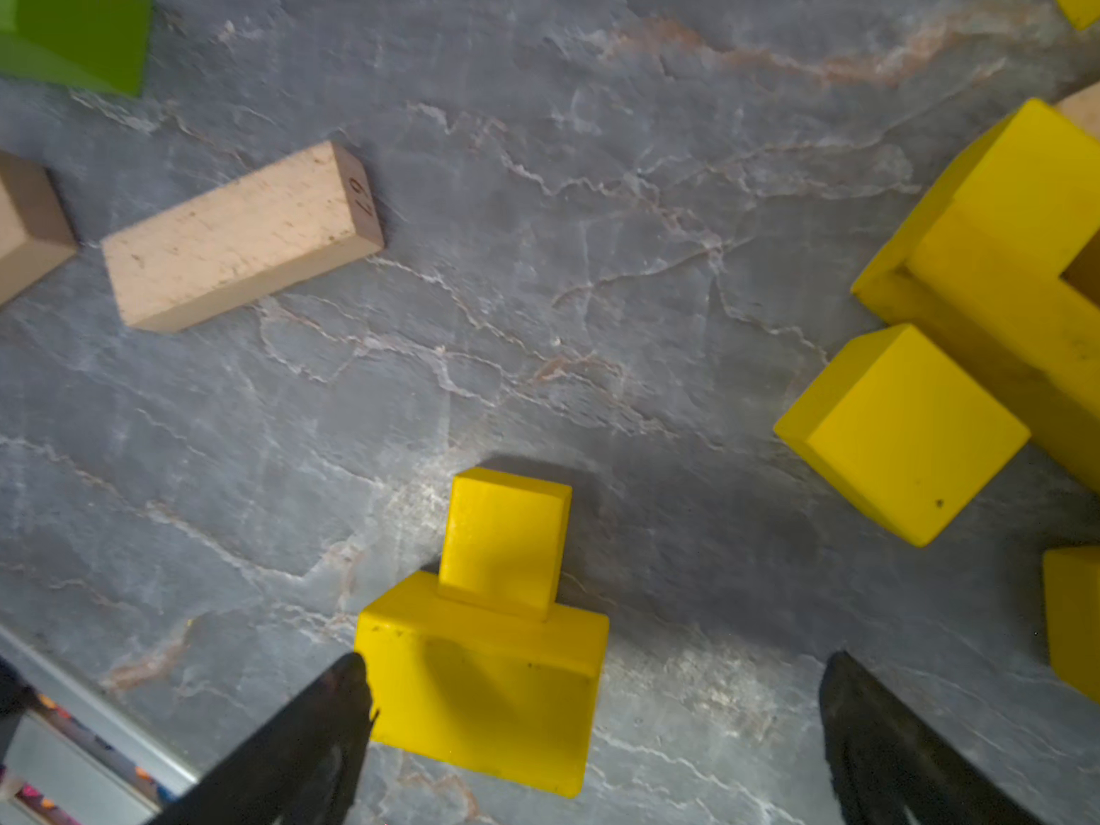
Input: Give an estimate of the overall length of the wide yellow block seen at (482,692). In mm, please.
Output: roughly 56 mm
Input: What's the spatial distance between the wide yellow block seen at (482,692) and the small yellow cube seen at (504,542)? In mm, please.
Output: roughly 32 mm
Input: please estimate depth for the wide yellow block seen at (482,692)
In mm, please.
Output: roughly 109 mm
Input: Looking at this photo, what's the depth of the small yellow cube seen at (504,542)? In mm, please.
Output: roughly 120 mm
